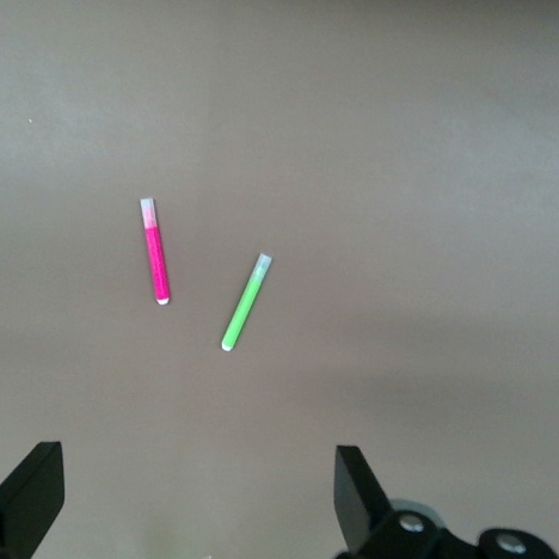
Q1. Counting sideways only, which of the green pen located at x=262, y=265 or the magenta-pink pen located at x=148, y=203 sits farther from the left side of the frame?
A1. the green pen

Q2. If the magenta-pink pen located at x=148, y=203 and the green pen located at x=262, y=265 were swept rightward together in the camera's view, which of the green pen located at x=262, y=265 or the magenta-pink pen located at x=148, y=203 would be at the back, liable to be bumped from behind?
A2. the magenta-pink pen

